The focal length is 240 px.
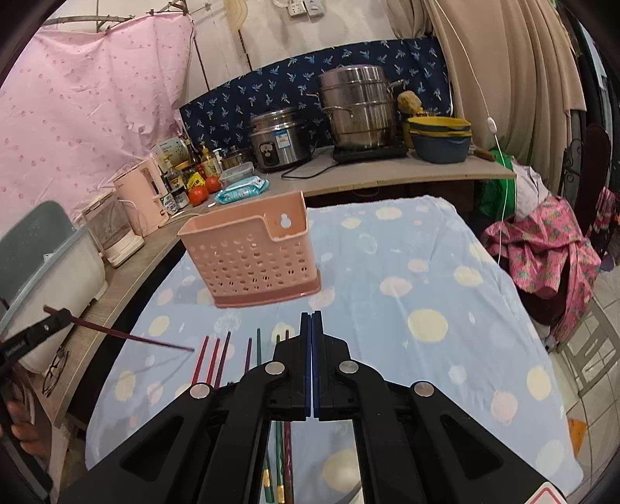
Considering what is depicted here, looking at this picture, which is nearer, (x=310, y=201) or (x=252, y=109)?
(x=310, y=201)

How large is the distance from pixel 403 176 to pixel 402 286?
1.422ft

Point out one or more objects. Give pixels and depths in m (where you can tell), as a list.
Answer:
- pink garment [543, 248]
- basket [252, 260]: 0.332 m

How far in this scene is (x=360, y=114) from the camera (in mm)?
712

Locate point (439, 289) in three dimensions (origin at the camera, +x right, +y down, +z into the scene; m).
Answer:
(0.187, 0.042, 0.316)

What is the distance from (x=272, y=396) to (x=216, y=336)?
1.018 ft

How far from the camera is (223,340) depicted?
1.082 ft

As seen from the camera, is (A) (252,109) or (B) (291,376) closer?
(B) (291,376)

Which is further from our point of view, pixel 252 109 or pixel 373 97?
pixel 252 109

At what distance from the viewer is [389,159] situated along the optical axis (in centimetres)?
80.4

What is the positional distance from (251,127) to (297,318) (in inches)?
35.23

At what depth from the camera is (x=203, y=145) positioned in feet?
3.347

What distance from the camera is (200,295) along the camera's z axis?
16.69 inches

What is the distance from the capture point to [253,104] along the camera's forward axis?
3.392 feet

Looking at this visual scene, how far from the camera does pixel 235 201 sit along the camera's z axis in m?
0.788

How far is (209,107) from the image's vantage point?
1051mm

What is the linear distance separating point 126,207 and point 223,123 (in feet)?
2.540

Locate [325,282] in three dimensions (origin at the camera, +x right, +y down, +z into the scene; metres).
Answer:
(0.023, 0.034, 0.386)
